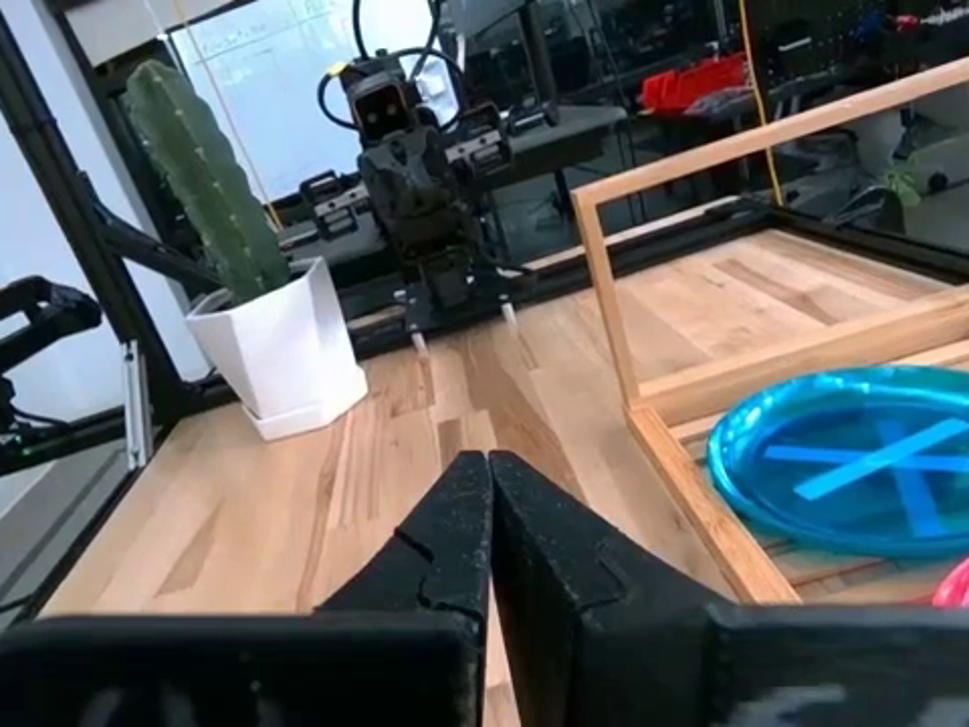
Measure the width of the cactus located at [170, 118] from the image. Give it in inches.
Answer: around 2.4in
What's your best estimate of how long the cactus located at [170, 118] is? Give it in inches.
Answer: around 8.5in
What's the depth of the cactus located at [170, 118] in this frame? Give it in inches.
Answer: around 21.9in
